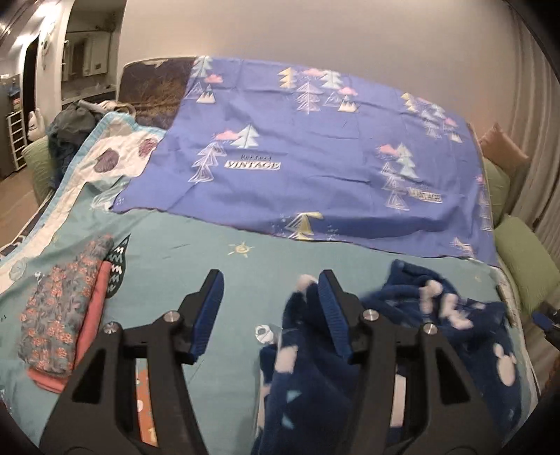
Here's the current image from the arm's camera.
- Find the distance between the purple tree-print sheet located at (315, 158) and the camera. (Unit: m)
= 0.646
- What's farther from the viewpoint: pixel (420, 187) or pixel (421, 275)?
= pixel (420, 187)
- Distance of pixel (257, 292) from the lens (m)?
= 0.279
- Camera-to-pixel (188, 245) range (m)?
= 0.353
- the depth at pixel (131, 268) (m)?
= 0.315
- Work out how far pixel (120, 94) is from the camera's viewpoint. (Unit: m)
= 0.749
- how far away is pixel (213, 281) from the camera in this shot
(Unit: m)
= 0.102
